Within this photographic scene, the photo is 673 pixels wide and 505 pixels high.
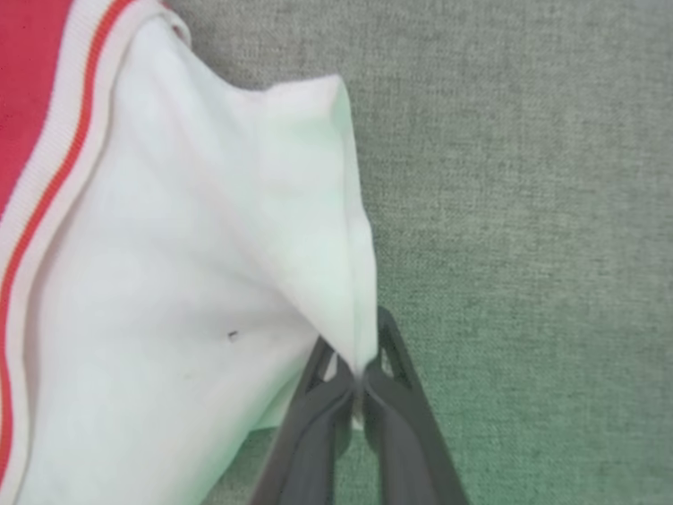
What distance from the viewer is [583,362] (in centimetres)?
11.5

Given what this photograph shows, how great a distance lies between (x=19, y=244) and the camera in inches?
4.18

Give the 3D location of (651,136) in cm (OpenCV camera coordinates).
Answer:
(8.9, -3.3, 12.0)

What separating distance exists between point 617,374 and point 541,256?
3.7 centimetres

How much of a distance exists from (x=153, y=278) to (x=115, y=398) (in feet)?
0.096

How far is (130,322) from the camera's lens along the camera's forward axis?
0.348 feet

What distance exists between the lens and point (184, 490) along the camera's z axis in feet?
0.332

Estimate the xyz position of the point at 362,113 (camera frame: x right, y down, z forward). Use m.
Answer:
(0.007, -0.038, 0.119)

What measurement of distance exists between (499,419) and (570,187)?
0.065m

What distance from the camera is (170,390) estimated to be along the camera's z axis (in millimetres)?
104

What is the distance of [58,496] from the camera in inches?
4.12

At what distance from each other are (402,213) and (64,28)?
0.095 m

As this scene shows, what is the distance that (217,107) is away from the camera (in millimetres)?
102

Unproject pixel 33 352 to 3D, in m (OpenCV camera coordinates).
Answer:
(-0.074, 0.024, 0.108)

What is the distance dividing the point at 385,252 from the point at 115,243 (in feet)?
0.220

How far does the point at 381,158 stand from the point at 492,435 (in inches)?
3.10

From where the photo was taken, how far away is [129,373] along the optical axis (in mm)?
105

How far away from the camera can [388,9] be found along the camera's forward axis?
0.122m
